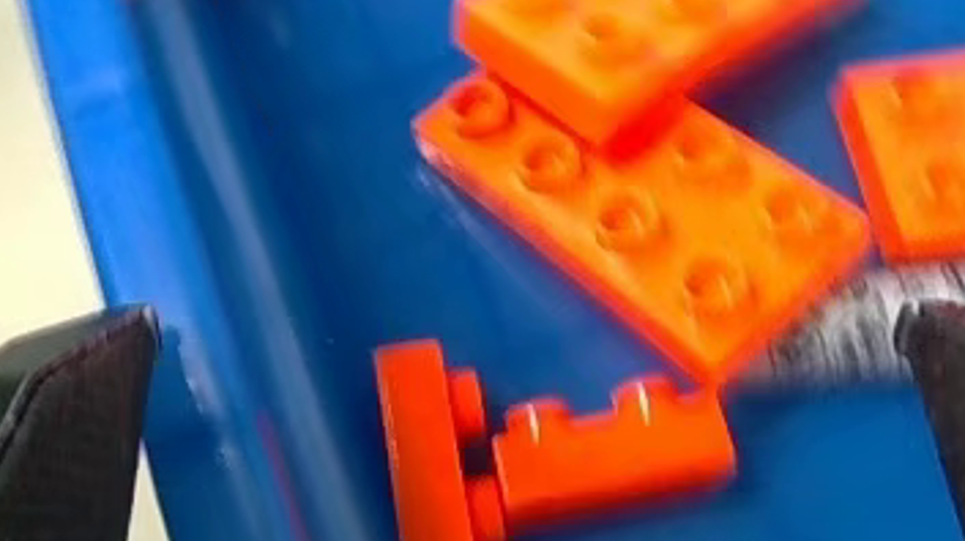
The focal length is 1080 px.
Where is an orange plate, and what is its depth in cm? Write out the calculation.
Position in the image: (701, 239)
Endpoints: (569, 275), (701, 112)
Size in the image = sqrt((701 - 569)**2 + (275 - 112)**2) = 210 px
Real size ~ 3.1 cm
Distance = focal length * real size / size in the image = 1080 * 3.1 / 210 = 15.9 cm
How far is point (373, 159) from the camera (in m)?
0.17
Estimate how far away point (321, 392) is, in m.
0.14
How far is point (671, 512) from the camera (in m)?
0.14
